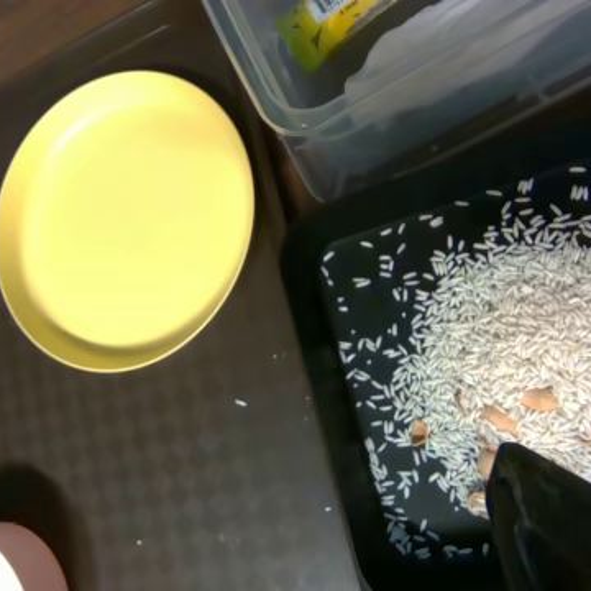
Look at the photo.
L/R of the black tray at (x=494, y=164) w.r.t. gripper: right
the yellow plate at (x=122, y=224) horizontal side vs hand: left
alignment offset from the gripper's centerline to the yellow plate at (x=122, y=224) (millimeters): 62 left, 29 down
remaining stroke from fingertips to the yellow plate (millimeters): 252
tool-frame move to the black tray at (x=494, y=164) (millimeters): 133 right, 21 up, 188 forward
